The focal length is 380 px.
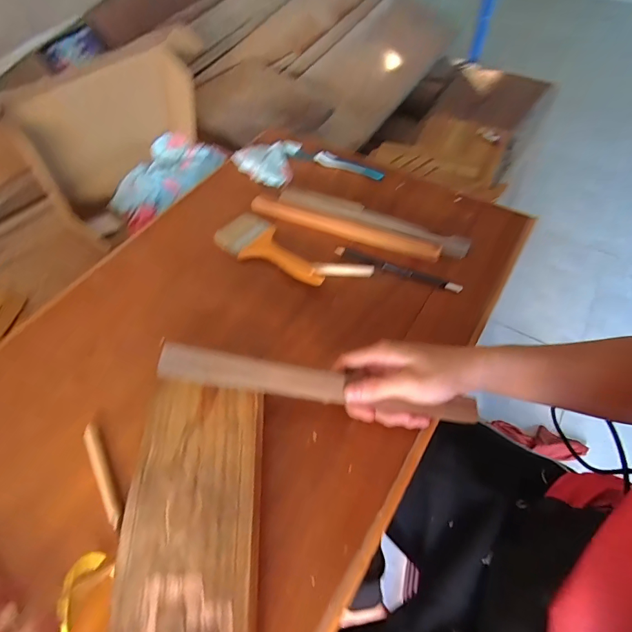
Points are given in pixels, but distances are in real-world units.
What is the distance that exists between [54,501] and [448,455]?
0.425 metres

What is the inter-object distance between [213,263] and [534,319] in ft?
3.843

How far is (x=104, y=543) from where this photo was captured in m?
0.352

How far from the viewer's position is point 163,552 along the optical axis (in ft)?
1.040

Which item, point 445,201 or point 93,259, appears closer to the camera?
point 445,201

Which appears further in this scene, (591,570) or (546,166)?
(546,166)

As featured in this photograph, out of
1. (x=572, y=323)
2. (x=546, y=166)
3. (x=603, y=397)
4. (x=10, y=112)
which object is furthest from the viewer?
(x=546, y=166)

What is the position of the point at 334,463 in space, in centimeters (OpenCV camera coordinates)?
(1.8, 14.8, 38.6)

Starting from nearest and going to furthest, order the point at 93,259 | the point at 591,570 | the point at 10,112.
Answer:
the point at 591,570 → the point at 10,112 → the point at 93,259

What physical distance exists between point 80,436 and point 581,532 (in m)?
0.552

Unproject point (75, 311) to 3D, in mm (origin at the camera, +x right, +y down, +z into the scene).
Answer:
(-322, -7, 508)

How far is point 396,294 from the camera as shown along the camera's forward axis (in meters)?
0.496

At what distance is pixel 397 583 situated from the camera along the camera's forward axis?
829 mm

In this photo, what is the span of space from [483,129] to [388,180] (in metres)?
0.592

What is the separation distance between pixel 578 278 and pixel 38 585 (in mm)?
1573

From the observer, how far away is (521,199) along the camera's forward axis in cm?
150.3

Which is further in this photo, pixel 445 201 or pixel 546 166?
pixel 546 166

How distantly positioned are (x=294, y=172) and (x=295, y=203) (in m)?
0.119

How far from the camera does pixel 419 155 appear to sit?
988mm

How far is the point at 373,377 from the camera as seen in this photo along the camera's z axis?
37.1 centimetres

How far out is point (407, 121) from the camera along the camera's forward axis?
1193 mm

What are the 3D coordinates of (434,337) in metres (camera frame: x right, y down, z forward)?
(0.150, 0.027, 0.482)

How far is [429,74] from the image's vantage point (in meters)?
1.212
